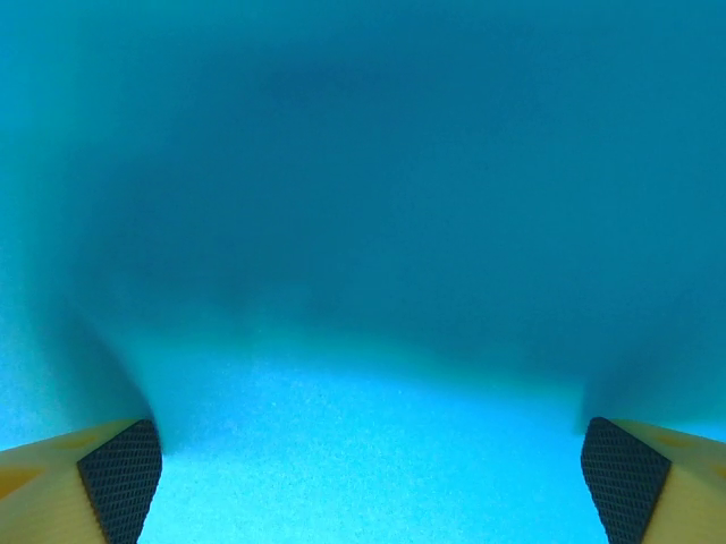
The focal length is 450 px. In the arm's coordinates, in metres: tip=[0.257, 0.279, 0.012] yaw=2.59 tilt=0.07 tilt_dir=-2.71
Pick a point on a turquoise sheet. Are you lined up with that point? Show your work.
Turquoise sheet: pixel (363, 227)
Spot straight below the gripper: (370, 428)
Gap right in the image: about -0.001 m
Gap up in the image: about 0.045 m
Image right, in the arm's axes = (cos(yaw), sin(yaw)) = (cos(2.59), sin(2.59)) = (-0.852, 0.524)
Image up, in the arm's axes = (-sin(yaw), cos(yaw)) = (-0.524, -0.852)
Move = gap right * image right + gap up * image up = -0.001 * (-0.852, 0.524) + 0.045 * (-0.524, -0.852) = (-0.023, -0.039) m
New position = tip + move = (0.257, 0.279) + (-0.023, -0.039) = (0.234, 0.240) m
Length of the move = sqrt((-0.023)^2 + (-0.039)^2) = 0.045 m
Lined up (within 0.02 m)? 0.045 >= 0.02, so no
